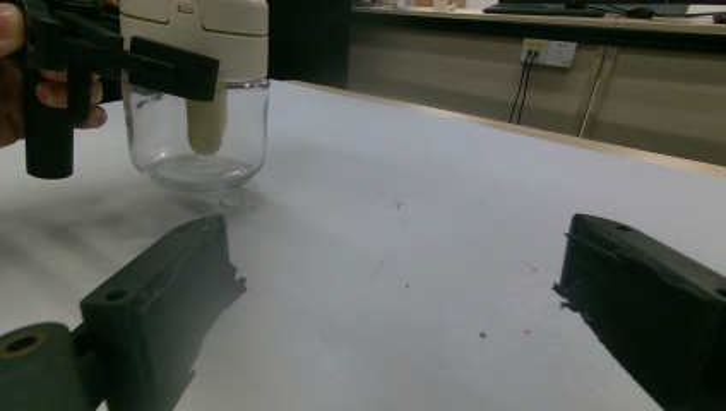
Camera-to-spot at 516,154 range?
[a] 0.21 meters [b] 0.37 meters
b
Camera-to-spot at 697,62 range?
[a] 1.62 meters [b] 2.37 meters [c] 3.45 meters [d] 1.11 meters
d
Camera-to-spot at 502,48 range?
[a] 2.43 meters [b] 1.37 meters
b
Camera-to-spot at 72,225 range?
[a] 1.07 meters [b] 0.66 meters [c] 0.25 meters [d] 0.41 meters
c
